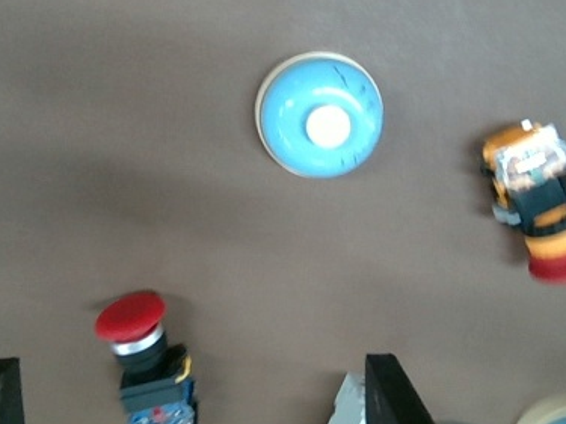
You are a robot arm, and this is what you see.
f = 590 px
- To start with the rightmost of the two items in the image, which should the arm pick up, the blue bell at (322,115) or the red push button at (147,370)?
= the blue bell
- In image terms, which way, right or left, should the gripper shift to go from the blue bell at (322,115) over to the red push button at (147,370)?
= left
